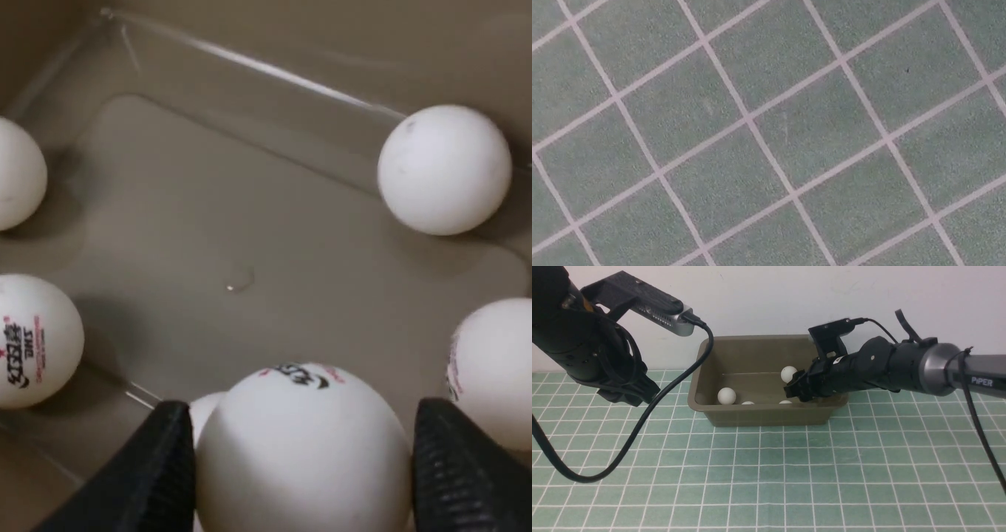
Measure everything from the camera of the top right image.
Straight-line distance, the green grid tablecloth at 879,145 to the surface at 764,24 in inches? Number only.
2.8

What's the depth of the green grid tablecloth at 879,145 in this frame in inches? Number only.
13.8

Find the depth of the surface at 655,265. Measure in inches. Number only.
14.7

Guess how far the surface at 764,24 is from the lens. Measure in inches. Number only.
14.3

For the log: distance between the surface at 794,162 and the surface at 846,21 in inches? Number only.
2.5

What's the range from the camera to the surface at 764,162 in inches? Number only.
14.3

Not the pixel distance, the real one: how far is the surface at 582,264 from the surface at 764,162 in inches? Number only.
3.9

